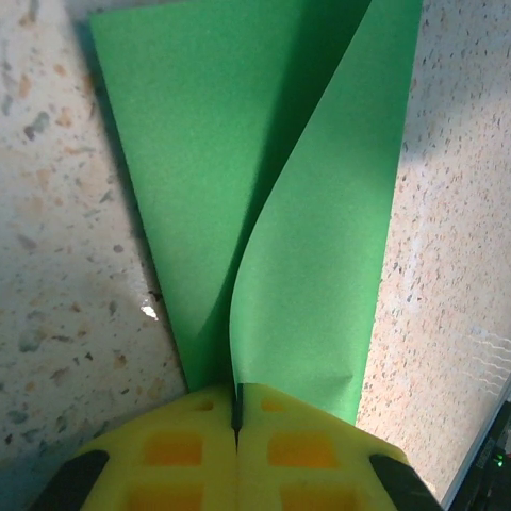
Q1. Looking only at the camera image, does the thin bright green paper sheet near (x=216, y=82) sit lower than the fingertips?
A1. no

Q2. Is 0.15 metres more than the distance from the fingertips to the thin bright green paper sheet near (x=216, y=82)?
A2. yes

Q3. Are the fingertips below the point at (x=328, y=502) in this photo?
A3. no

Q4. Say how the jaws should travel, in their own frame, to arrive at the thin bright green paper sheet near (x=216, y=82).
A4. left 0.004 metres / up 0.067 metres / forward 0.008 metres

